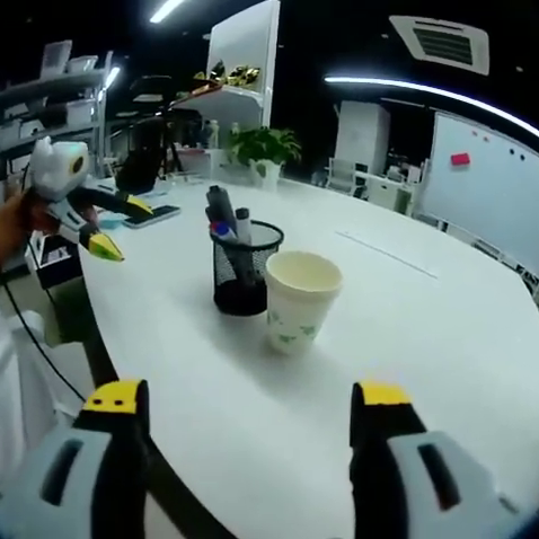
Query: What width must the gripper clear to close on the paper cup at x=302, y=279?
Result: 5.9 centimetres
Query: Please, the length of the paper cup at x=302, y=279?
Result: 10.2 centimetres
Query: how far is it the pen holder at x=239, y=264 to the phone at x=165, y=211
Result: 45.7 centimetres
